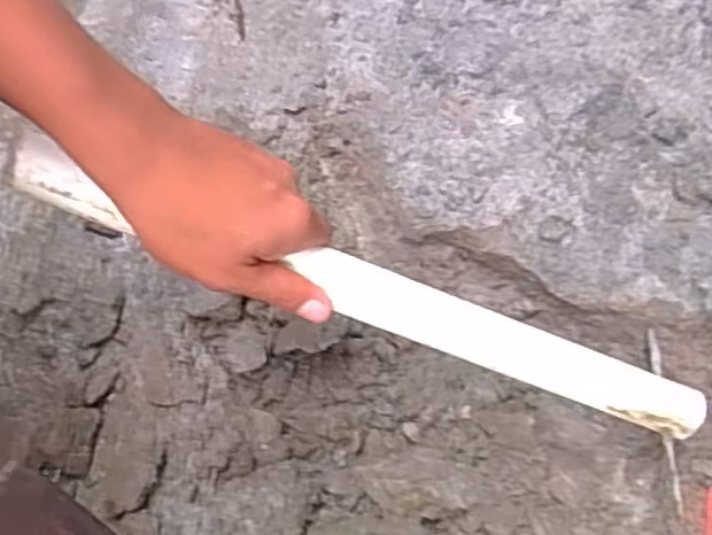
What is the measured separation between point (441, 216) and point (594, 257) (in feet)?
0.365

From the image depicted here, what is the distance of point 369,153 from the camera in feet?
1.950

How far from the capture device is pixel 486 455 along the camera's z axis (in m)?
0.498

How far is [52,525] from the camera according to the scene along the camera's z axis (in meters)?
0.267

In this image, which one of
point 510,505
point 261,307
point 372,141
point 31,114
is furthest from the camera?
point 372,141

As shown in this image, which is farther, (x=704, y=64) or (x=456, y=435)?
(x=704, y=64)

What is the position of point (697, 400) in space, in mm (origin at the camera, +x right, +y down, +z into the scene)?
(214, 83, 471)

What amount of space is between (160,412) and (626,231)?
13.62 inches

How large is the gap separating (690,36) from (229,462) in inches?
19.82

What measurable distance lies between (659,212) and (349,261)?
0.843 ft

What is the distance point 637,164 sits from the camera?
1.848 feet

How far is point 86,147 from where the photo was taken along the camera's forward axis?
32.7 centimetres

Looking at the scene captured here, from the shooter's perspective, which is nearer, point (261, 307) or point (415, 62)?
point (261, 307)

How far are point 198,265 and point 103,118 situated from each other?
3.22 inches

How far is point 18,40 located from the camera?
0.302 metres

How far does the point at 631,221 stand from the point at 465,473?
0.705 feet

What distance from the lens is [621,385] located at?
1.506 ft

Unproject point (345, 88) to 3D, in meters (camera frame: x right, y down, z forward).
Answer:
(-0.009, -0.148, 0.623)

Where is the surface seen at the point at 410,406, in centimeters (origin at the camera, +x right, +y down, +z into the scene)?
(3.7, 9.5, 50.9)

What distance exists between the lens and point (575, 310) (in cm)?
52.8

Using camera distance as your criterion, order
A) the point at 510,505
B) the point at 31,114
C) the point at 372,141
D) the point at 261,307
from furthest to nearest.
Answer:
1. the point at 372,141
2. the point at 261,307
3. the point at 510,505
4. the point at 31,114

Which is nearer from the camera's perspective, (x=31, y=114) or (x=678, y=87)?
(x=31, y=114)

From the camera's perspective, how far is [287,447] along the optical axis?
1.607 ft
